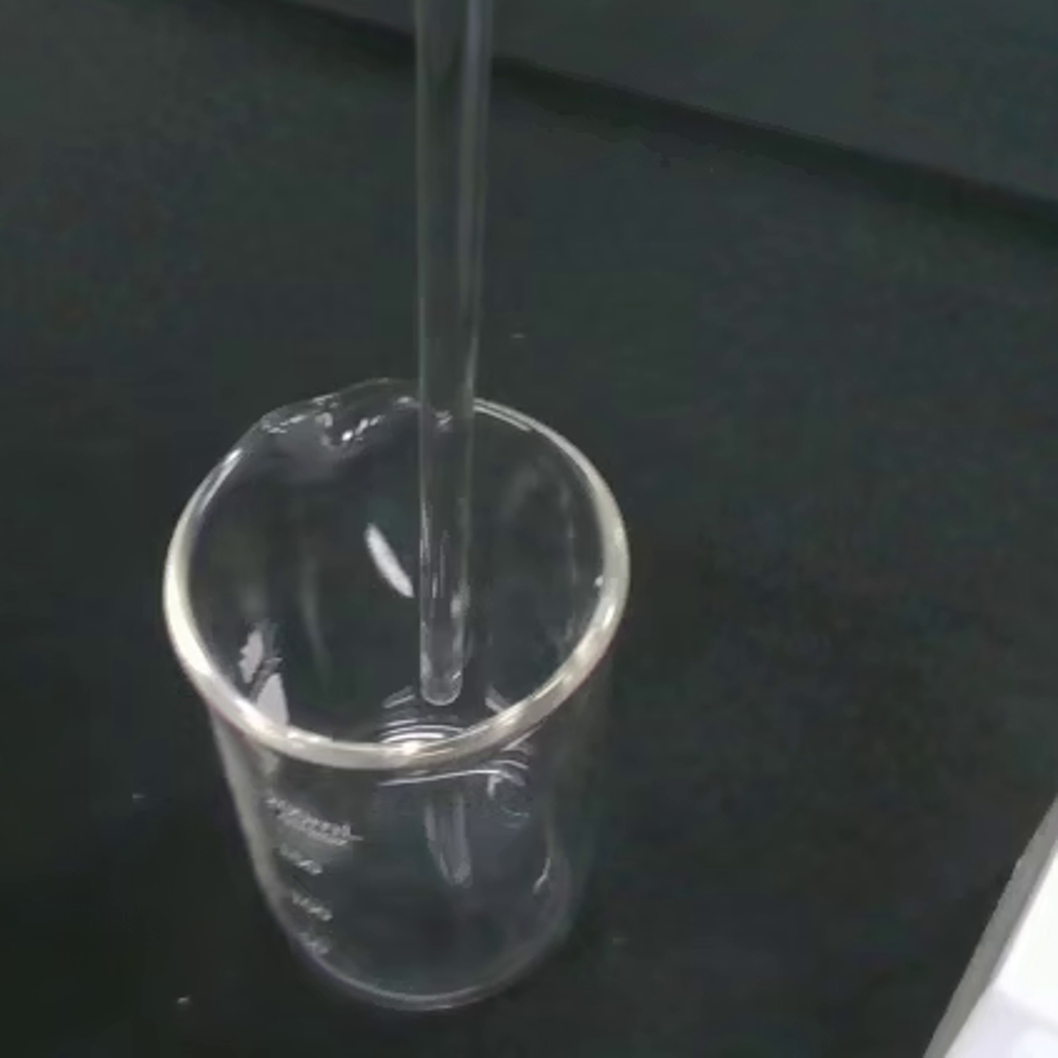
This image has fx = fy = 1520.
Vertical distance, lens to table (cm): 27.4
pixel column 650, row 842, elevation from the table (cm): 0.0
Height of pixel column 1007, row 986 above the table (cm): 7.9
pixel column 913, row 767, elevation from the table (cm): 0.0
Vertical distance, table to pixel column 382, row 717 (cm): 2.3
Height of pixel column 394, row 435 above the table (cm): 8.5
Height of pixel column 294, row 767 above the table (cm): 8.7
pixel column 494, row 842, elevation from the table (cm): 5.5
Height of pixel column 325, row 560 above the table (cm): 6.8
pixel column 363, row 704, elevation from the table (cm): 2.9
